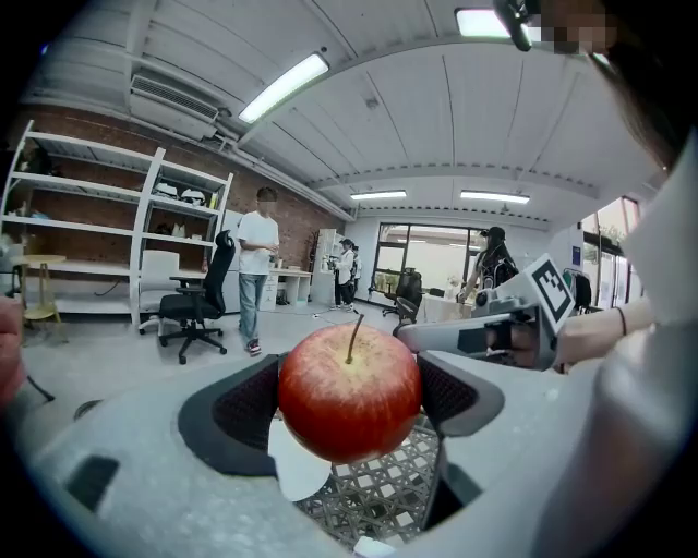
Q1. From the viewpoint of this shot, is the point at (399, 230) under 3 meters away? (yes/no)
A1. No.

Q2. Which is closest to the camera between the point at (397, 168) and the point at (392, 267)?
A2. point at (397, 168)

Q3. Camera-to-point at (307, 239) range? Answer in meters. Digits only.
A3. 4.11

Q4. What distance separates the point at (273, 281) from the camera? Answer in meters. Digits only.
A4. 2.79

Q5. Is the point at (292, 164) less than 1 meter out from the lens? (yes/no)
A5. No.

